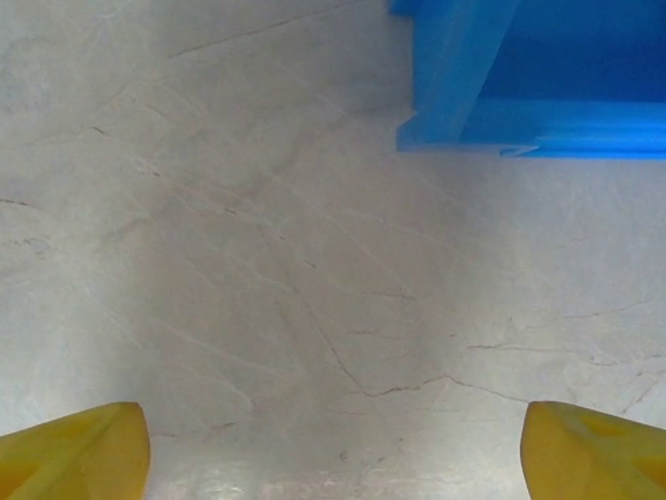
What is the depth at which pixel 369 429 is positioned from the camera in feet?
0.75

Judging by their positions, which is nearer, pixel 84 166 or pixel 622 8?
pixel 84 166

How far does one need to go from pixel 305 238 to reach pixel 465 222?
0.07 metres

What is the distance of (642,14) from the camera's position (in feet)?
0.75

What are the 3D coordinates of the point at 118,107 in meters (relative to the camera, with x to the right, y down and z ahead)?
(-0.085, -0.056, 0.206)

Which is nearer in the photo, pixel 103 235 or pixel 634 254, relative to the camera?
pixel 103 235

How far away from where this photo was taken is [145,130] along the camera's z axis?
208mm

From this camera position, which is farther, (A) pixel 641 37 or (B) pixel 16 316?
(A) pixel 641 37

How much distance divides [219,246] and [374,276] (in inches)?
2.57

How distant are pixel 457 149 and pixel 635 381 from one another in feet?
0.44

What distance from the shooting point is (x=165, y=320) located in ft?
0.70

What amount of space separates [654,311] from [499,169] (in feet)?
0.32

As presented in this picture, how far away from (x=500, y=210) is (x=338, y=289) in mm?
78

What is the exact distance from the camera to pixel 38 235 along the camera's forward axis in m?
0.21

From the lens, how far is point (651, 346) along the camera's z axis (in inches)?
9.53

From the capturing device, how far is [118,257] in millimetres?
210

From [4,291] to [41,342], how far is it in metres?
0.02

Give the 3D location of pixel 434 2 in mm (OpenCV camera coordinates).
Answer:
(36, -89, 187)

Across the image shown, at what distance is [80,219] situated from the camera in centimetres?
20.7

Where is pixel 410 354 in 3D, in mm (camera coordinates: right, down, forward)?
(33, 44, 228)

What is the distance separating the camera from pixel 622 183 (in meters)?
0.23
